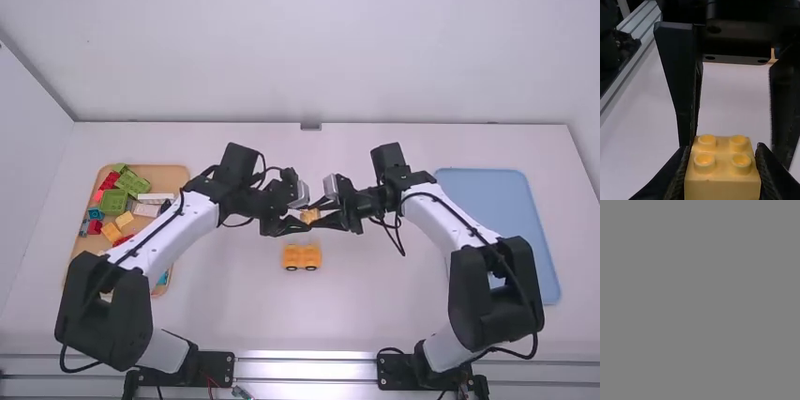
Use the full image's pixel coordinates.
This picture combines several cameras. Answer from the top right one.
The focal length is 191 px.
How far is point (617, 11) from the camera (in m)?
0.35
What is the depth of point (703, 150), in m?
0.09
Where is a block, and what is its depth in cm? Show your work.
Pixel: (722, 182)
Edges: (687, 167), (756, 167)
Size in the image = 756 - 687 = 69 px
Physical size: about 2.9 cm
Depth = focal length * physical size / size in the image = 191 * 2.9 / 69 = 8.0 cm
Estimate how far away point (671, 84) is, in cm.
9.6
